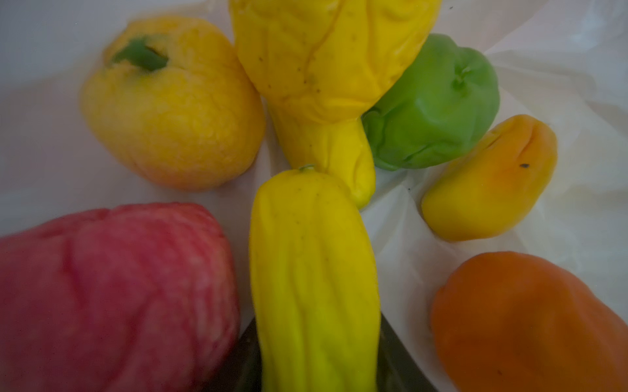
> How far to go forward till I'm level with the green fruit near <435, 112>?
around 4.4 centimetres
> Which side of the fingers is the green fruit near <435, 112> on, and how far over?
5.7 centimetres right
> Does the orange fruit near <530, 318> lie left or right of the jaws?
right
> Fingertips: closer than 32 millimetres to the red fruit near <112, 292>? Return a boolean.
false
